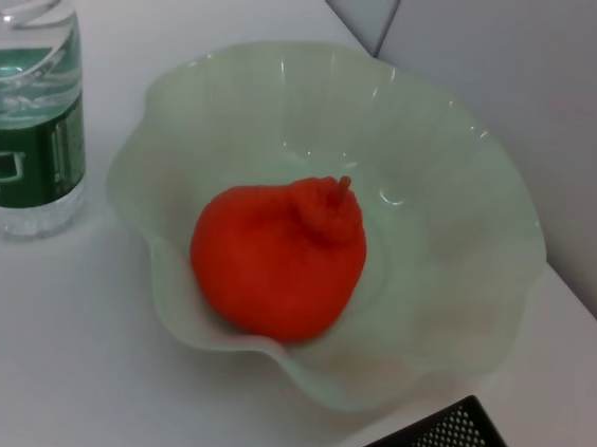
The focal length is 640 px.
### Can the hand, opened 400 mm, get around the fruit plate? (yes/no)
Yes

### what's the real distance the bottle at (11, 108) to the fruit plate at (258, 113)
Give it in mm.
153 mm

### please estimate depth for the bottle
Give it in mm.
255 mm

